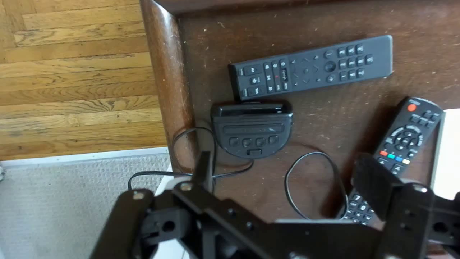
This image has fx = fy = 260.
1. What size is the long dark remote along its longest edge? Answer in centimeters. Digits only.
18.0
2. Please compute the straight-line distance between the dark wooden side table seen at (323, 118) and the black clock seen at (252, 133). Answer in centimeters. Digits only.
10.4
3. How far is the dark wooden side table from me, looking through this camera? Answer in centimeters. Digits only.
34.3
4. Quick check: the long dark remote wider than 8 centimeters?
no
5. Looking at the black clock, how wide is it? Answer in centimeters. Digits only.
9.0
